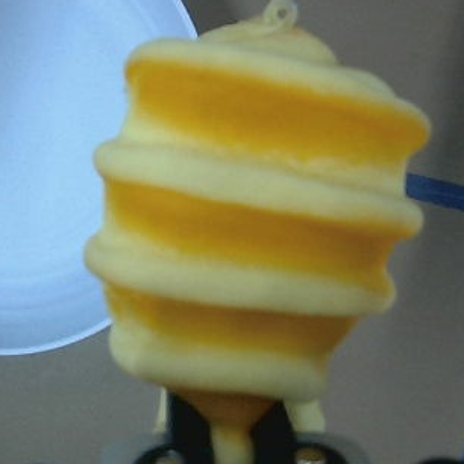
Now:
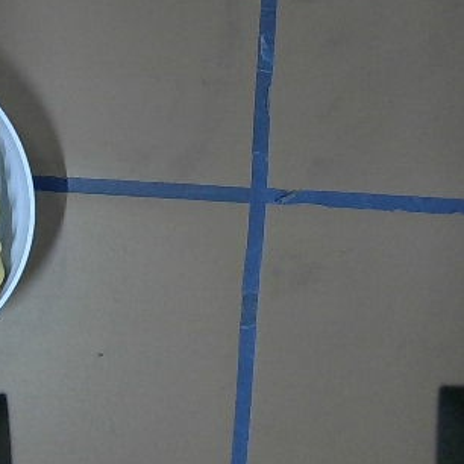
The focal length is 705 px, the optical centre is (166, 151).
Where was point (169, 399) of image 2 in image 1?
out of view
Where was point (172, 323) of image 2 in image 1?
[370, 380]
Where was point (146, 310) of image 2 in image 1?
[335, 352]
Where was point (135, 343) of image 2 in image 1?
hidden
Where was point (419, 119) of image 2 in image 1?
out of view
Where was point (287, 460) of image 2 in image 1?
out of view
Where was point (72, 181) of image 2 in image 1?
hidden
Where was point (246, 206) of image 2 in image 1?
out of view
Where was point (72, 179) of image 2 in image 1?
hidden
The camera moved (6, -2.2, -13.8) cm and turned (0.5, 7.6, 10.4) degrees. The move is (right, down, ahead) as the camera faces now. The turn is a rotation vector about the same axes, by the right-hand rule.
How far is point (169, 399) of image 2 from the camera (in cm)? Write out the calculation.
Same point in image 1: out of view, so can't triangulate
Depth: about 45.6 cm
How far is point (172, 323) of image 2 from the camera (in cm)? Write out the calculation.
Same point in image 1: (370, 380)
Lens distortion: small
Without the rotation = (370, 380) rotated by (-0.5, -7.6, -10.4) degrees = (310, 348)
Disparity in x = 310 - 172 = 138 px
Pixels from centre = 310 - 166 = 144 px
Depth = (focal length * move right - pixels from centre * move ahead) / disparity = (705 * 6 - 144 * (-13.8)) / 138 = (4230 - (-1987.2)) / 138 = 6217.2 / 138 = 45.1 cm
